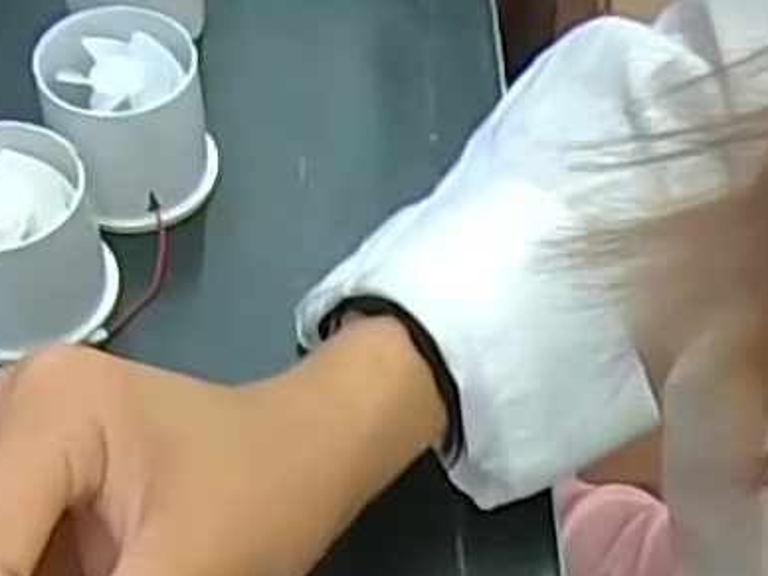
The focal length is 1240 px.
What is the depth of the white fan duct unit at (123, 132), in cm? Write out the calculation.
Opposite edges: (123, 5), (123, 231)
Real size ≈ 7.4 cm
Size in the image = 231 − 5 = 226 px
Depth = focal length × real size / size in the image = 1240 × 7.4 / 226 = 40.6 cm
